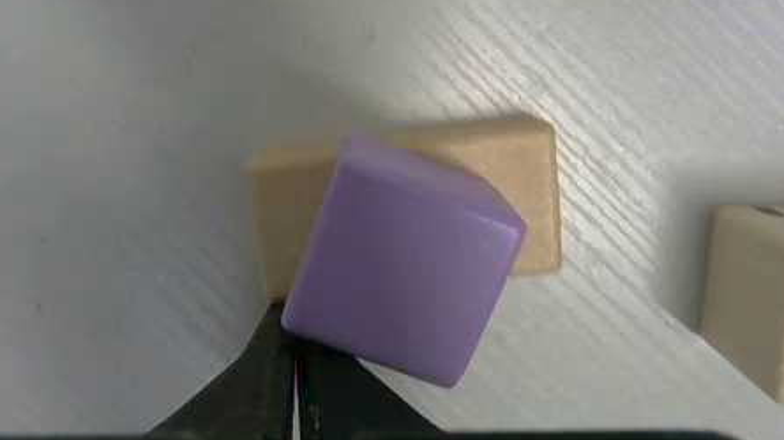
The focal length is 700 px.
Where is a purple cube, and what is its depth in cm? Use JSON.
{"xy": [414, 244], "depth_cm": 10.6}
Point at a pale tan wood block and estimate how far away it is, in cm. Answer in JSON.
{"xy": [783, 267], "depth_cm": 11.8}
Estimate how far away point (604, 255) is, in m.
0.146
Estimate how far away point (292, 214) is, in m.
0.136
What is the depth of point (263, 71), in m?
0.143
